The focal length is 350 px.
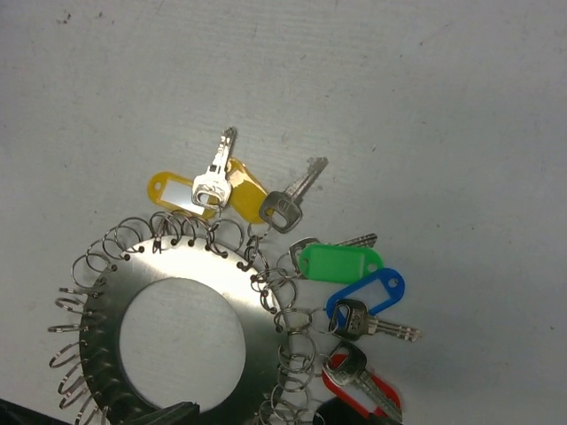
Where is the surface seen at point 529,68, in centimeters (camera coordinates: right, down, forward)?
(12.7, -7.3, 17.6)

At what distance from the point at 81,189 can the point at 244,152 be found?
0.364 feet

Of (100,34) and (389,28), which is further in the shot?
(100,34)

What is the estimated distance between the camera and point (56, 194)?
0.226m

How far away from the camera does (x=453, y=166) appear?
7.33 inches

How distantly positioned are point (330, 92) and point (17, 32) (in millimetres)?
204

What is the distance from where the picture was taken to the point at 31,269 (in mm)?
234

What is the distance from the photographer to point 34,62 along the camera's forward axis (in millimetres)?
221

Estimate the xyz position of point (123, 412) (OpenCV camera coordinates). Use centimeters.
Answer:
(-10.3, 13.0, 22.4)

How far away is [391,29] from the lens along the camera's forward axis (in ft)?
0.609

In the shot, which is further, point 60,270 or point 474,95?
point 60,270

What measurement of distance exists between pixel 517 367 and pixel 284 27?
9.01 inches

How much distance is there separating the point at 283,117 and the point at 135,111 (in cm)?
9.2

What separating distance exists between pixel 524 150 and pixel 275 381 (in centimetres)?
19.0

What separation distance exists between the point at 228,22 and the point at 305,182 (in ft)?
0.336

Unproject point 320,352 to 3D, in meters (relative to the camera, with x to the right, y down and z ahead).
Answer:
(0.023, 0.084, 0.206)

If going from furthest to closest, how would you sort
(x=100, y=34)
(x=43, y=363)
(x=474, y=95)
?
(x=43, y=363), (x=100, y=34), (x=474, y=95)

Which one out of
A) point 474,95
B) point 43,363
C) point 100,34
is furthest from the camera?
point 43,363

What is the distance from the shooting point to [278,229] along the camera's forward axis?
0.669 feet

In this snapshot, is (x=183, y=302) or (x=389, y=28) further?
(x=183, y=302)

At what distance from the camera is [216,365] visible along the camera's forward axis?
0.218 m

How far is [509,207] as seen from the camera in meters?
0.183

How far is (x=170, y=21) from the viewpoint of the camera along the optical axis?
205mm
